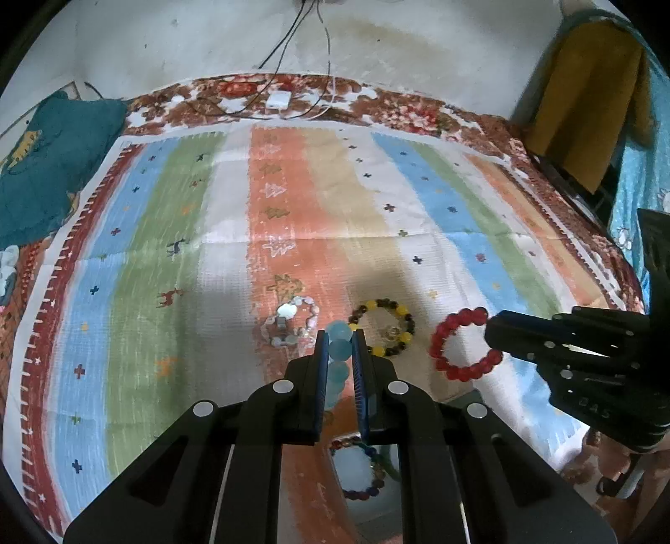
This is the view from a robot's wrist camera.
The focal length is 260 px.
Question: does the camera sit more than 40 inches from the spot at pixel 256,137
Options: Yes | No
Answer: No

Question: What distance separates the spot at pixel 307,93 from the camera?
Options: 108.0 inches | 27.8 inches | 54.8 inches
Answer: 27.8 inches

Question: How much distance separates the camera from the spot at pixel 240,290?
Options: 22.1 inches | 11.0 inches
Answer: 11.0 inches

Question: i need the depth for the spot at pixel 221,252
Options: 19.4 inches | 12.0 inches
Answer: 12.0 inches

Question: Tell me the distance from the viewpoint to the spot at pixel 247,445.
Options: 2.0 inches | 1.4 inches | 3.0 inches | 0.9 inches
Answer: 2.0 inches

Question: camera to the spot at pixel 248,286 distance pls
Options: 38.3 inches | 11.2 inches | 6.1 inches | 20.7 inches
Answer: 11.2 inches

